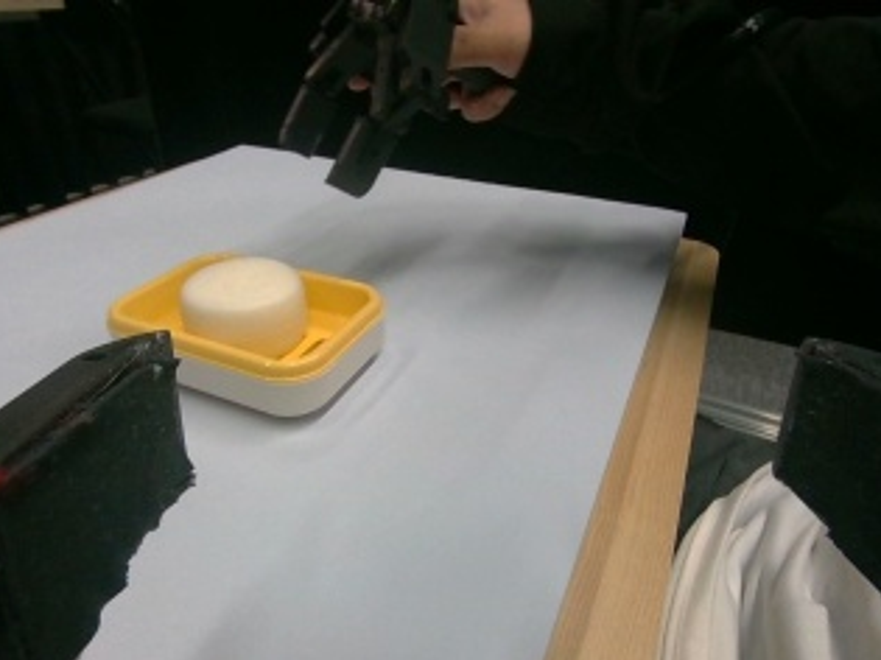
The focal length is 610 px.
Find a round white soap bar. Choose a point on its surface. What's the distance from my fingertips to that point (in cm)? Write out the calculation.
Where the fingertips would meet: pixel (474, 376), depth: about 11.4 cm
Round white soap bar: pixel (241, 303), depth: about 30.1 cm
Ahead = object depth - fingertip depth = 30.1 - 11.4 = 18.7 cm
Right of the fingertips: about -9.9 cm
Down from the fingertips: about -2.4 cm
Straight-line distance = sqrt(ahead^2 + right^2 + down^2) = sqrt(18.7^2 + (-9.9)^2 + (-2.4)^2) = 21.3 cm
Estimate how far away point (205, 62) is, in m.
0.87
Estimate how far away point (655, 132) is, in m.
0.39
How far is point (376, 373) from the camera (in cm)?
33.3
